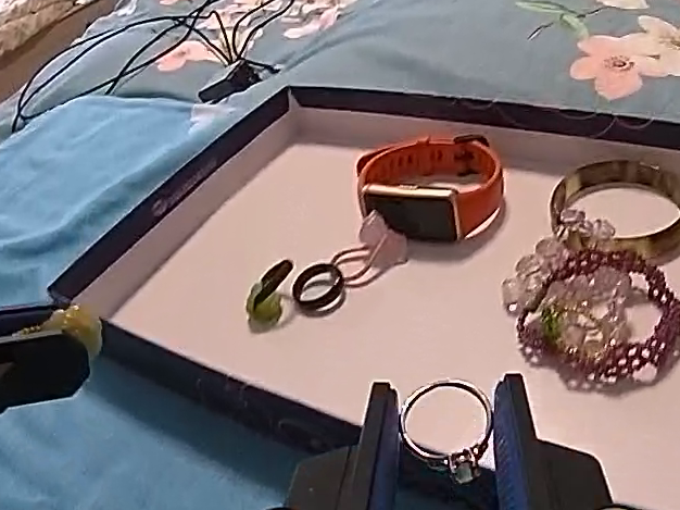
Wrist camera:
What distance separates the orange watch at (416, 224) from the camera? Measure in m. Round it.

0.28

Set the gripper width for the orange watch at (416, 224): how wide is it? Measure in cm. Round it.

6

